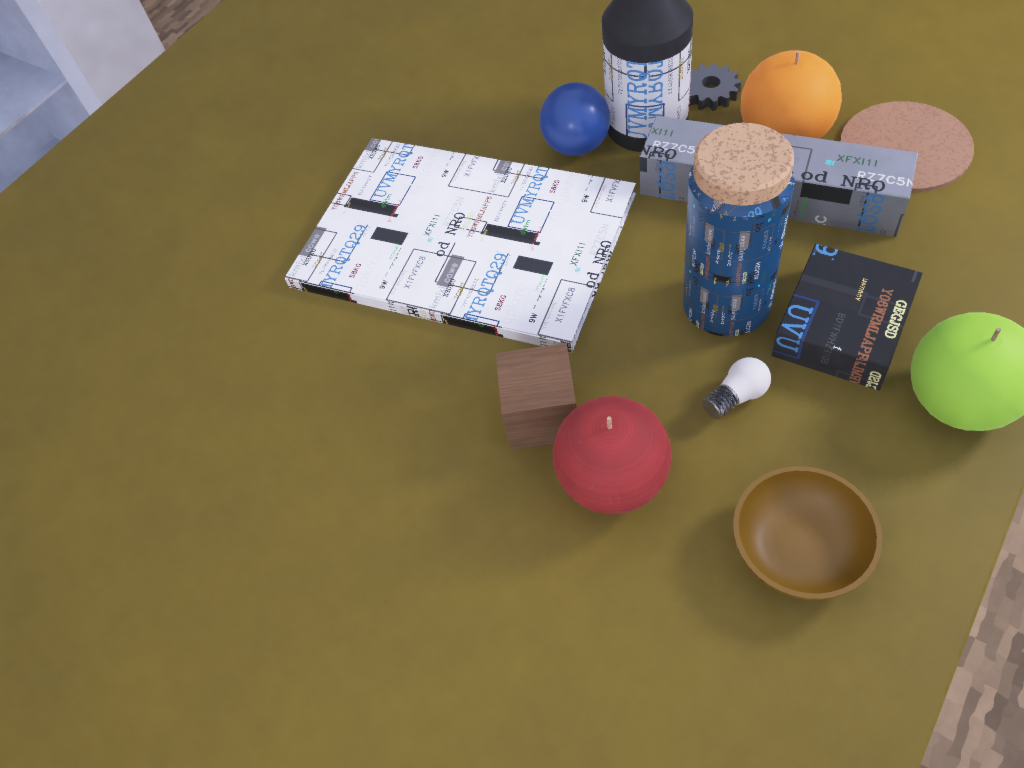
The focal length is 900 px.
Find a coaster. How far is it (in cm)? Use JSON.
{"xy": [918, 134], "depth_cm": 70.1}
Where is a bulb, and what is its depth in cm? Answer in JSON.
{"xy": [738, 387], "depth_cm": 57.6}
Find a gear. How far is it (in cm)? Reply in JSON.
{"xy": [716, 94], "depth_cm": 74.6}
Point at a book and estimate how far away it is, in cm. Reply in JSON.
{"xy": [467, 241], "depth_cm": 68.9}
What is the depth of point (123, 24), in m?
1.964
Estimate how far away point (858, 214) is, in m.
0.648
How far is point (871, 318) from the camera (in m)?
0.585
